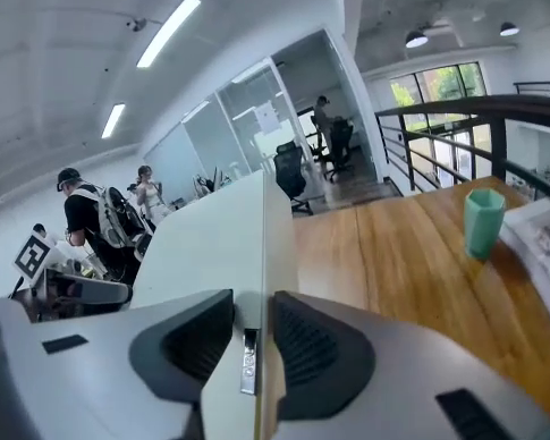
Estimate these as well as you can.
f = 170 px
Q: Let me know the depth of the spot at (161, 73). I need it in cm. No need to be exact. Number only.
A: 227
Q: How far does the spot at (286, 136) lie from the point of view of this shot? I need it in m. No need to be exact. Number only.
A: 2.49
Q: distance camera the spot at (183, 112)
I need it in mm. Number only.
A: 2730
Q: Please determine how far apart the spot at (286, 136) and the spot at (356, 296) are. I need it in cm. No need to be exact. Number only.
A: 263
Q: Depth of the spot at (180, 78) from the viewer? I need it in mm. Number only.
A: 2328
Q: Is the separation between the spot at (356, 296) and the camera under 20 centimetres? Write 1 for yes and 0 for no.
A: 0
